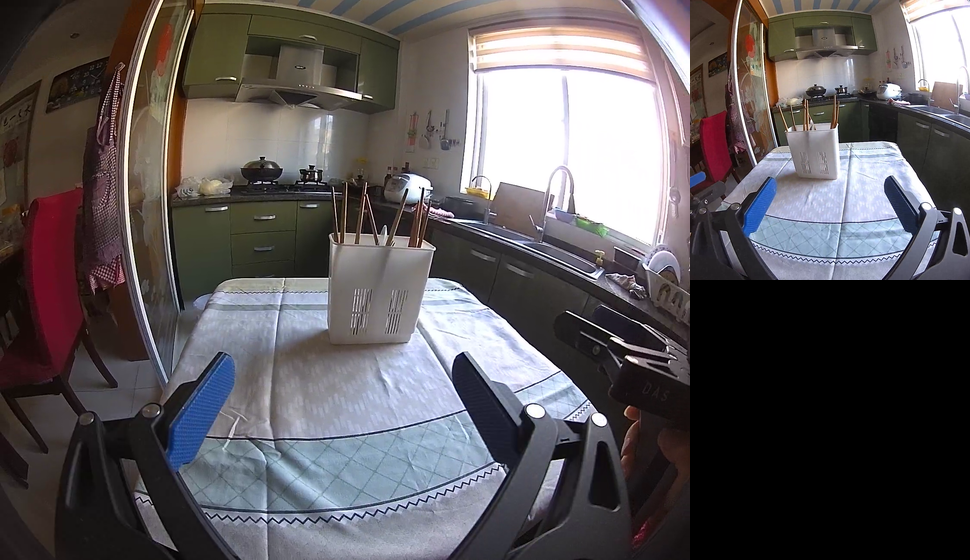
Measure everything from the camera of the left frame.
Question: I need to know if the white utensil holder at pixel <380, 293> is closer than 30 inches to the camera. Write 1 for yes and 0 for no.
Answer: 1

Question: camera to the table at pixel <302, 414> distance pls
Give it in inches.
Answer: About 10.6 inches.

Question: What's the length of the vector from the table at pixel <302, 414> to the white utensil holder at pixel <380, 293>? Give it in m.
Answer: About 0.190 metres, straight-line.

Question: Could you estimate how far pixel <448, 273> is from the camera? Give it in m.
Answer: That's 1.190 metres.

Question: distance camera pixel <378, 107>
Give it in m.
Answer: Its depth is about 1.968 metres.

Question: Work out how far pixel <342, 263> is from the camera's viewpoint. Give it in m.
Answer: Roughly 0.340 metres from the viewpoint.

